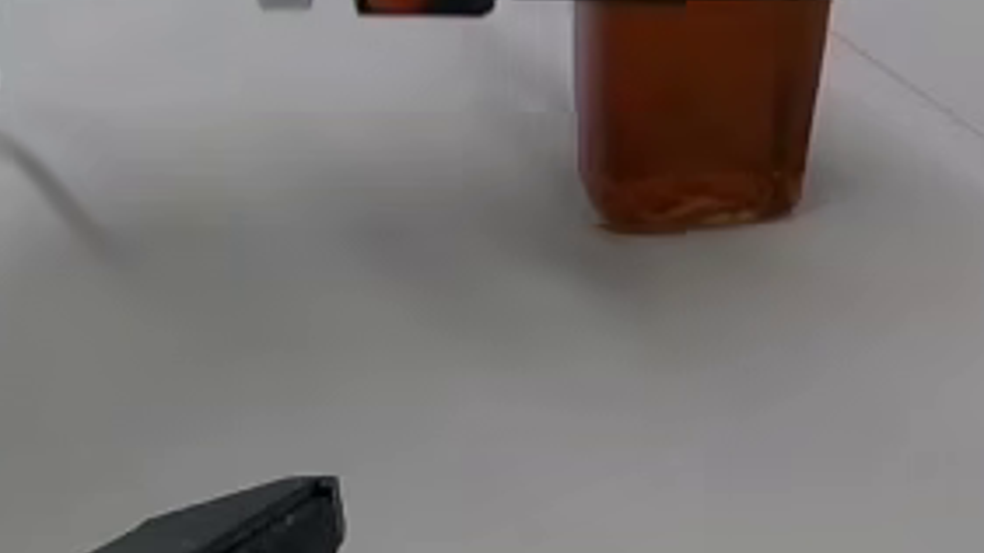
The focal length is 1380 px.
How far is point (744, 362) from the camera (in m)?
0.301
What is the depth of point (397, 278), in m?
0.318
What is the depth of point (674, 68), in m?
0.310
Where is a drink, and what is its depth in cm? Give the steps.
Pixel: (698, 96)
Opposite edges: (578, 122), (819, 97)
Span in the image = sqrt((819 - 578)**2 + (122 - 97)**2) = 242 px
True span ~ 5.8 cm
Distance from the camera = focal length * true span / span in the image = 1380 * 5.8 / 242 = 33.1 cm
